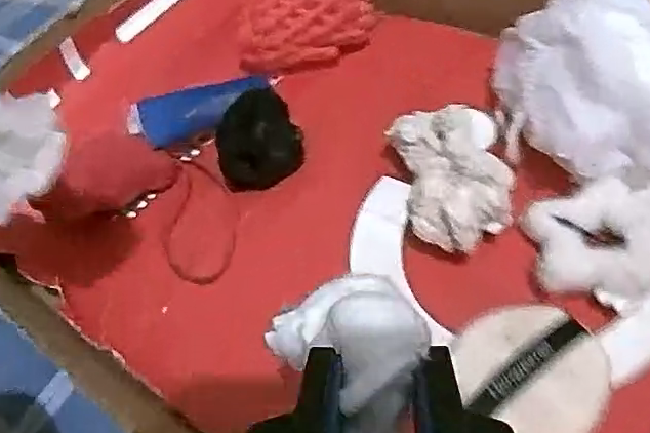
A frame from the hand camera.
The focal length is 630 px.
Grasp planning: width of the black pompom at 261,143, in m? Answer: 0.037 m
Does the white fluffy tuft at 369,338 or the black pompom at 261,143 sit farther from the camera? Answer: the black pompom
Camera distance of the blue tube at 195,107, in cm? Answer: 29.8 cm
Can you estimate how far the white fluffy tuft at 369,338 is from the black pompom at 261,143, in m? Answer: 0.163 m
